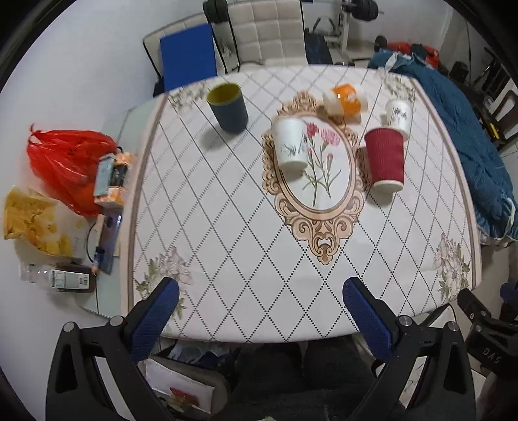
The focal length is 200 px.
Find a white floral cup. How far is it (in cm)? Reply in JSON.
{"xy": [290, 144], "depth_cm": 33.0}
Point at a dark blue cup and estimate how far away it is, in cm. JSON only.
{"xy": [228, 106], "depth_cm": 33.3}
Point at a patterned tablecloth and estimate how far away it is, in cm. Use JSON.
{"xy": [226, 246], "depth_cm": 36.4}
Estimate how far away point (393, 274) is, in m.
0.30
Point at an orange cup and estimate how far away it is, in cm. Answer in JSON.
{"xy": [344, 98], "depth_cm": 33.8}
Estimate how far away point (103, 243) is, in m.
0.40
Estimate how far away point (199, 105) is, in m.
0.47
